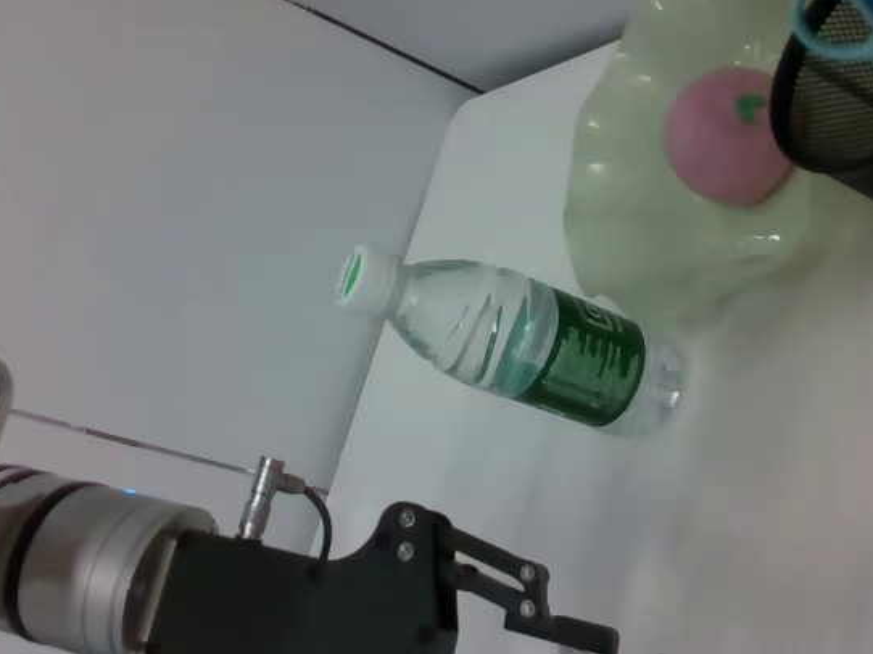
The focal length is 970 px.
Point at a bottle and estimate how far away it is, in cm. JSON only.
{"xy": [514, 337], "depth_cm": 44.7}
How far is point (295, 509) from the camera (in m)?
0.868
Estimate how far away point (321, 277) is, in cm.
86.6
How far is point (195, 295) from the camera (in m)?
0.822
